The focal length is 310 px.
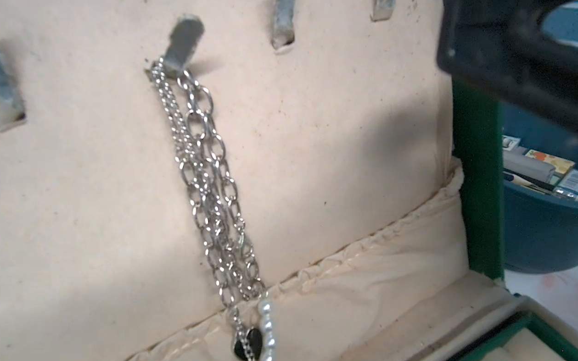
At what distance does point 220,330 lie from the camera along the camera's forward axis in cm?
10.1

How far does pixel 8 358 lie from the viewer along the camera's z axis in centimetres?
8.3

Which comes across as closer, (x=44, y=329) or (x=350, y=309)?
(x=44, y=329)

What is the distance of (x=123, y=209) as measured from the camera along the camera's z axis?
9.0 centimetres

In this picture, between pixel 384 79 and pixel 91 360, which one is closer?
pixel 91 360

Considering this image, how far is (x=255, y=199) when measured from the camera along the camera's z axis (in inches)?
4.07

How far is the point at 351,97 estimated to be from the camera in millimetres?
113

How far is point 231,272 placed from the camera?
4.01 inches

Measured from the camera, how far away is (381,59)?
11.4 centimetres

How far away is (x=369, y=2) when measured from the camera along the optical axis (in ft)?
0.357

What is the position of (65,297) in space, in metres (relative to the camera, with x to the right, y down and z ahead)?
(-0.066, 0.032, 0.087)

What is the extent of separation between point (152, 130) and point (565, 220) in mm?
206

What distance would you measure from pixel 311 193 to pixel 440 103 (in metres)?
0.061

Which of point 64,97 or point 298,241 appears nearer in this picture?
point 64,97

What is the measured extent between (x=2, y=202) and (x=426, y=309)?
0.148 metres

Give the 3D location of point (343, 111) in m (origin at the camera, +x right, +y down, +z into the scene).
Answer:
(0.019, -0.022, 0.112)

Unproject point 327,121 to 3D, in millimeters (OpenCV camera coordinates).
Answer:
(13, -19, 111)

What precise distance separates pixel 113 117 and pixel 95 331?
0.061m

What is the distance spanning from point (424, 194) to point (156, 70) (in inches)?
4.16

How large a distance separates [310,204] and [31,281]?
8.6cm

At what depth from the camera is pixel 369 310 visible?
0.118 m
